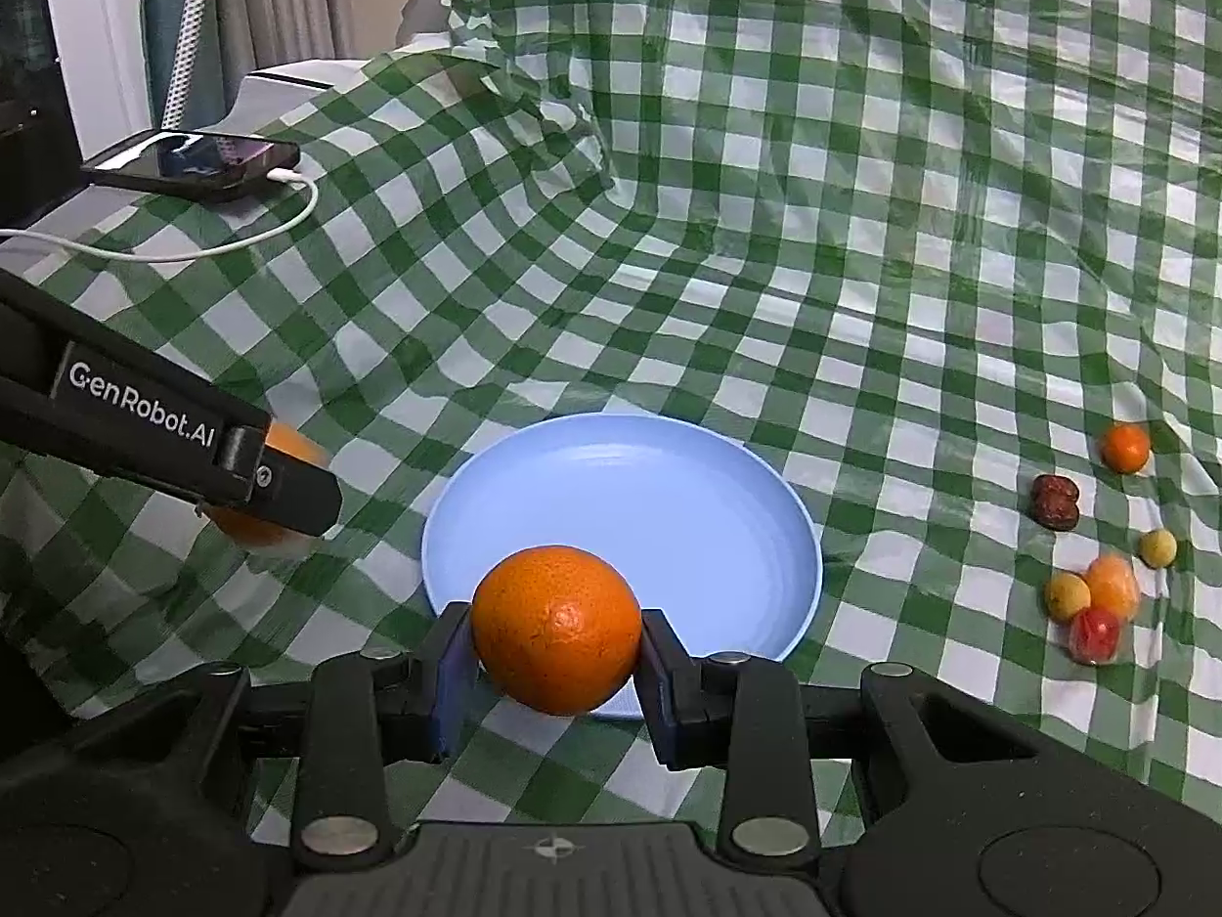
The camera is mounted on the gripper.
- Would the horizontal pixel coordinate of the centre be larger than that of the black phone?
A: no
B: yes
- B
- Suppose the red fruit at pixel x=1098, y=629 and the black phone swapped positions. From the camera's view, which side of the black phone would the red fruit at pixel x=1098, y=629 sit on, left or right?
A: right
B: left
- B
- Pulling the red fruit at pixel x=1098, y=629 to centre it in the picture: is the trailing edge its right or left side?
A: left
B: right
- B
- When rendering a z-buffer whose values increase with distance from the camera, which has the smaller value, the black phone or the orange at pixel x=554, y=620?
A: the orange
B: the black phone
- A
